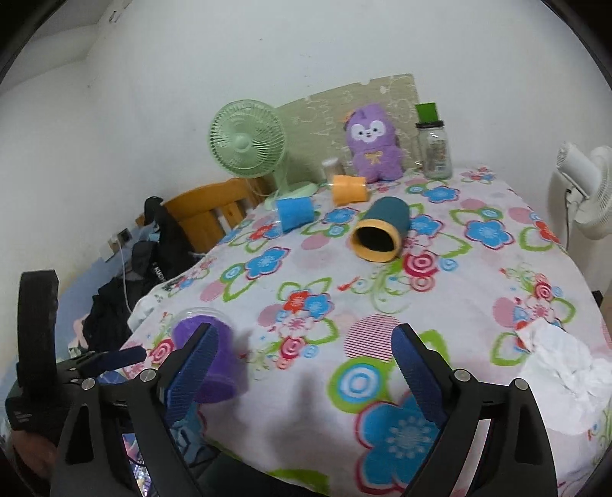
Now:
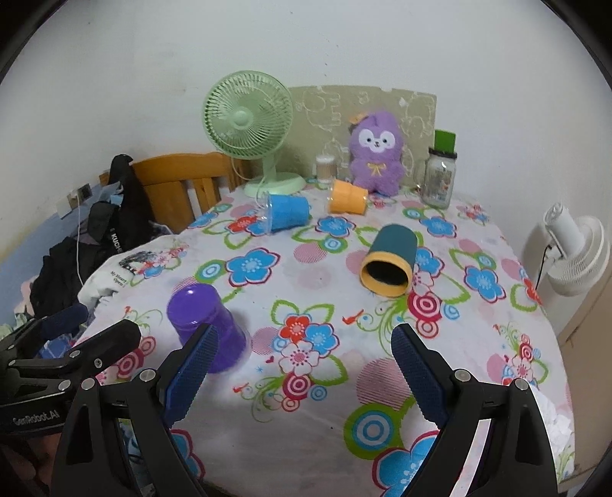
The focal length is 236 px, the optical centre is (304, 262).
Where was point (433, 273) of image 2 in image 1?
[430, 234]
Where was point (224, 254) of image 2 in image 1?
[244, 258]
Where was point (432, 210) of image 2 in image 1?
[435, 182]
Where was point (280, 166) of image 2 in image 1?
[292, 178]
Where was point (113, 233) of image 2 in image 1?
[156, 267]
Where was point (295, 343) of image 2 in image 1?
[295, 313]
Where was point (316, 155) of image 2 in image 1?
[321, 160]
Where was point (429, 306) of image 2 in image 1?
[425, 263]
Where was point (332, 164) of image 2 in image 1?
[338, 165]
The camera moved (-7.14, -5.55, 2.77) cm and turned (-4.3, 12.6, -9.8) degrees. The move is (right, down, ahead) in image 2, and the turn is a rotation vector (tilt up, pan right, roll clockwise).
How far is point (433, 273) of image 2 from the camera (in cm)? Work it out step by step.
Same point in image 1: (430, 234)
Lens distortion: too large to triangulate
Depth ≈ 31.7 cm
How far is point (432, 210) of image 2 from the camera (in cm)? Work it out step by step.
Same point in image 1: (435, 182)
Lens distortion: too large to triangulate
Depth ≈ 48.6 cm
